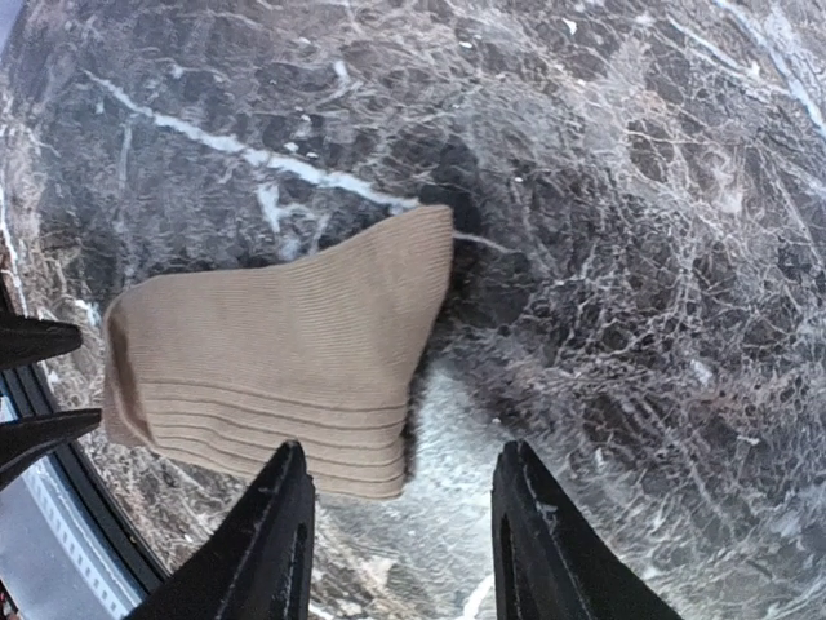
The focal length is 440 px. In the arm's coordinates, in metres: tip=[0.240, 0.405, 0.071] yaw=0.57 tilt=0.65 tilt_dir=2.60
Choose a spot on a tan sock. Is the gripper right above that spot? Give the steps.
Tan sock: pixel (230, 364)
Spot straight below the gripper: (465, 401)
Gap right in the picture ≈ -0.079 m
Gap up in the picture ≈ 0.009 m
Picture right, in the arm's axes = (cos(yaw), sin(yaw)) = (cos(0.57), sin(0.57)) = (0.842, 0.540)
Picture up, in the arm's axes = (-sin(yaw), cos(yaw)) = (-0.540, 0.842)
Move = gap right × picture right + gap up × picture up = -0.079 × (0.842, 0.540) + 0.009 × (-0.540, 0.842) = (-0.071, -0.035) m
Goal = tip + move = (0.240, 0.405) + (-0.071, -0.035) = (0.169, 0.370) m
Length of the move = √((-0.071)² + (-0.035)²) = 0.079 m
Lined up (within 0.02 m)? 0.079 ≥ 0.02, so no
